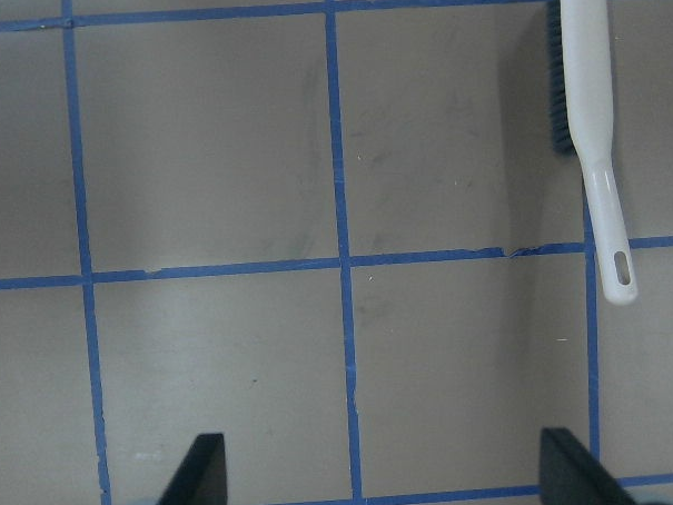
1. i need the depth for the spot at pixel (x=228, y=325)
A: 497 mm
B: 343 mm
A: 497 mm
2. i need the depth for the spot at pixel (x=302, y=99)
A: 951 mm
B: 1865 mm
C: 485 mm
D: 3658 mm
C: 485 mm
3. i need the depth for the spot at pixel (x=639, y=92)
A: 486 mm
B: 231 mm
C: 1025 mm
A: 486 mm
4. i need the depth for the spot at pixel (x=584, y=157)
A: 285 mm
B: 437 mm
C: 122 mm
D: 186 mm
B: 437 mm
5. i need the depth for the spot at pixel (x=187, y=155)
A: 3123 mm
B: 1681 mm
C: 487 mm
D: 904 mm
C: 487 mm
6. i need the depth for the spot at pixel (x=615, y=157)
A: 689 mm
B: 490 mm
B: 490 mm
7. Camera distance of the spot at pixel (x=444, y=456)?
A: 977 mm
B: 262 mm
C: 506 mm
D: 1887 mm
C: 506 mm
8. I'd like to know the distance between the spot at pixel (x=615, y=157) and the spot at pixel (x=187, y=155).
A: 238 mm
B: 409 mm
B: 409 mm
